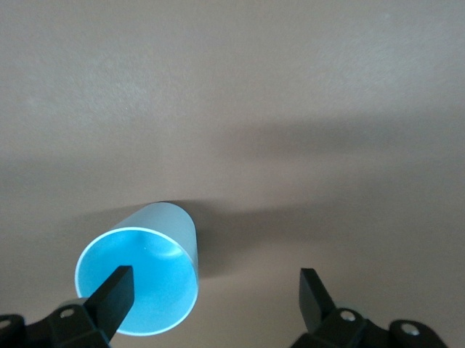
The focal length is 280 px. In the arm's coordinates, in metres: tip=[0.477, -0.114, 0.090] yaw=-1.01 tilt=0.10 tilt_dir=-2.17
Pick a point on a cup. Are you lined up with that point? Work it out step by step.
Cup: at (154, 241)
Spot straight below the gripper: (219, 226)
Gap right in the image ≈ -0.060 m
Gap up in the image ≈ -0.011 m
Image right, in the arm's axes = (cos(yaw), sin(yaw)) = (cos(-1.01), sin(-1.01)) = (0.532, -0.847)
Image up, in the arm's axes = (-sin(yaw), cos(yaw)) = (0.847, 0.532)
Move = gap right · image right + gap up · image up = -0.060 · (0.532, -0.847) + (-0.011) · (0.847, 0.532) = (-0.041, 0.045) m
Goal = tip + move = (0.477, -0.114) + (-0.041, 0.045) = (0.436, -0.069) m
Length of the move = √((-0.041)² + 0.045²) = 0.061 m
Lined up (within 0.02 m)? 0.061 ≥ 0.02, so no
